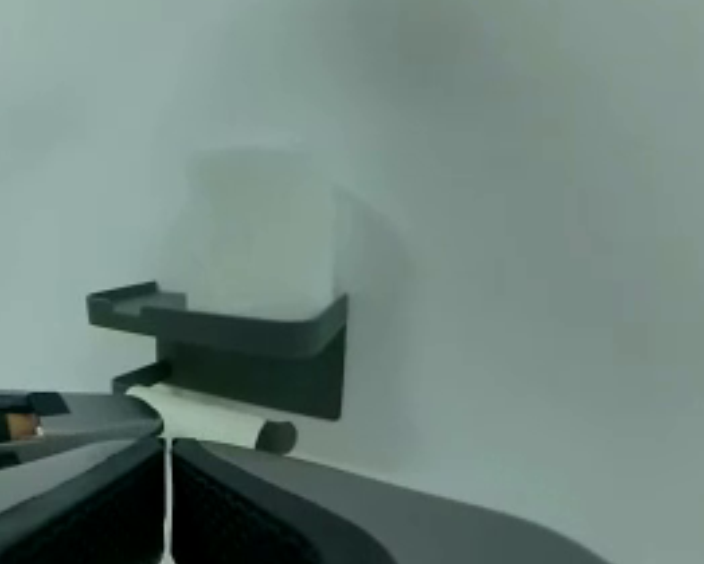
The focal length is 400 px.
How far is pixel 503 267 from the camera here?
274mm

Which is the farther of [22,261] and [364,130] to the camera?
[22,261]

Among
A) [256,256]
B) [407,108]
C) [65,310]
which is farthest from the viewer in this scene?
[65,310]

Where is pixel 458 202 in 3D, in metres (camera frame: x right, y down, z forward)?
(0.069, -0.049, 0.273)

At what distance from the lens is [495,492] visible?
293mm

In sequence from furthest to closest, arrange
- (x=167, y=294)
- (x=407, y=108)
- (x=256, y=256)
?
1. (x=167, y=294)
2. (x=407, y=108)
3. (x=256, y=256)

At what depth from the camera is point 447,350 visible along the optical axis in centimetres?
28.7

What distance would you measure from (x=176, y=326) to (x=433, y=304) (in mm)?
167

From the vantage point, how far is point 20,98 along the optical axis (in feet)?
1.08

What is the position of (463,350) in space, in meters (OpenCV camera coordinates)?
(0.074, 0.045, 0.286)

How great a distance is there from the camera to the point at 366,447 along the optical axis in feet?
1.01

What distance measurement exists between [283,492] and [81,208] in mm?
372

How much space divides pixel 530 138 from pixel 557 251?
70 mm

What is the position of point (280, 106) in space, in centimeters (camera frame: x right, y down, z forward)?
(-4.6, -13.0, 28.3)

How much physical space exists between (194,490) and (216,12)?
34.1 centimetres

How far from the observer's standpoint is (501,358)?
28.2 cm

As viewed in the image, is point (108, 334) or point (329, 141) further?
point (108, 334)

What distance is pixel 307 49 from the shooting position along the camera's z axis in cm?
27.4

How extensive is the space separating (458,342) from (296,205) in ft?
0.46

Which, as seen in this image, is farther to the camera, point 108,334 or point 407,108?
point 108,334

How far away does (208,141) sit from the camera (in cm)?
29.7

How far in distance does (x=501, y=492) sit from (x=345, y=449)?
4.56 inches

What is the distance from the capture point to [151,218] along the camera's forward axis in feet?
1.04
